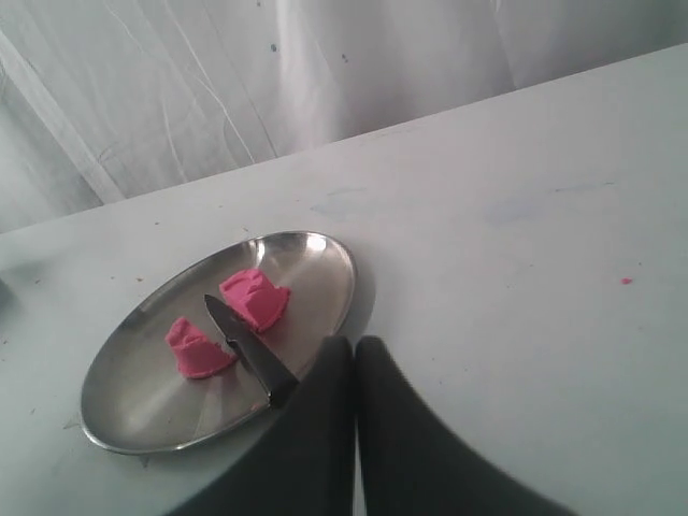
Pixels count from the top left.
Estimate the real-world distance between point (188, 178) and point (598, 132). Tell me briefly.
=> A straight line from point (188, 178) to point (598, 132) would be 68 cm long.
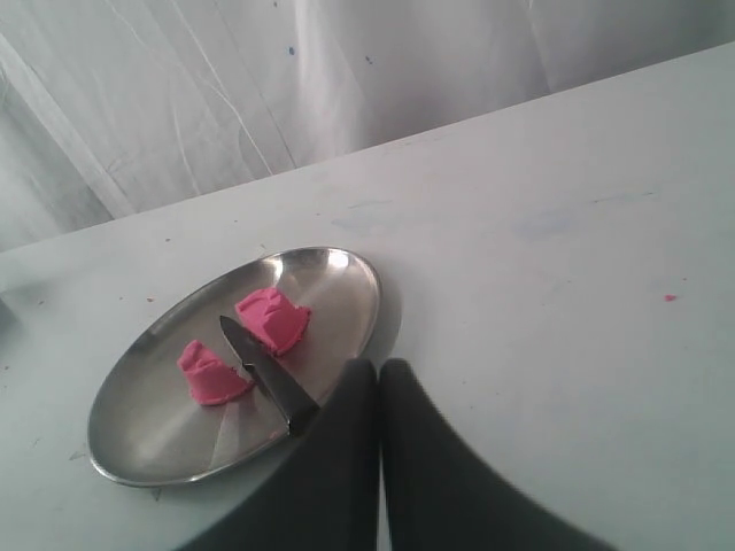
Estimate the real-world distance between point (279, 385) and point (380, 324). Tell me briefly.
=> A straight line from point (279, 385) to point (380, 324) would be 9 cm long.
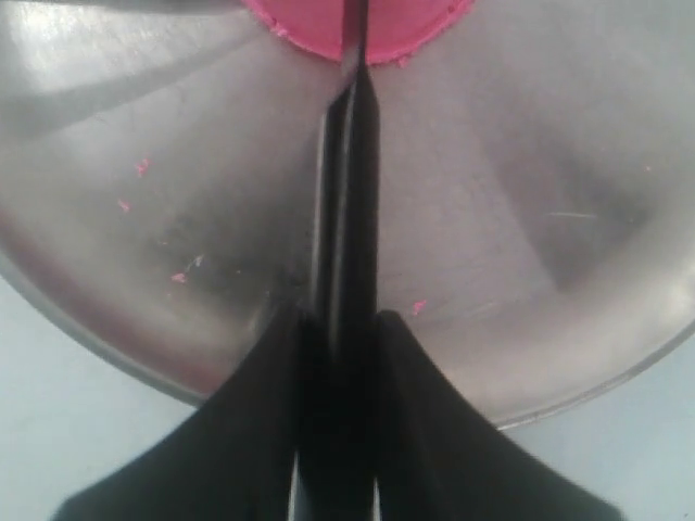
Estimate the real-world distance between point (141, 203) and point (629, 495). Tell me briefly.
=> A straight line from point (141, 203) to point (629, 495) would be 16 cm long.
